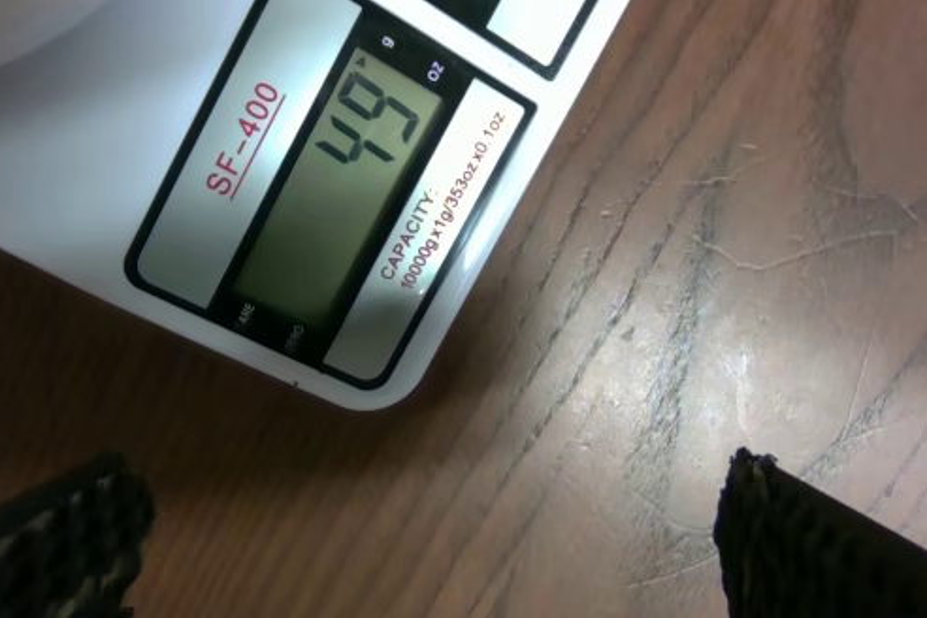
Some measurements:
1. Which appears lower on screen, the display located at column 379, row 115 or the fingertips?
the fingertips
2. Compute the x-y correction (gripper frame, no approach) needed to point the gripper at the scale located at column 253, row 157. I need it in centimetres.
3.5 cm left, 4.2 cm up
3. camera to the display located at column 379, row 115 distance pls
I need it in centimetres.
12.1 cm
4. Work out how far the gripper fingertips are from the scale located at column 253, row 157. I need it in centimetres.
7.1 cm
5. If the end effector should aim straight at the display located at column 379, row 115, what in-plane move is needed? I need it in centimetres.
1.1 cm left, 4.8 cm up
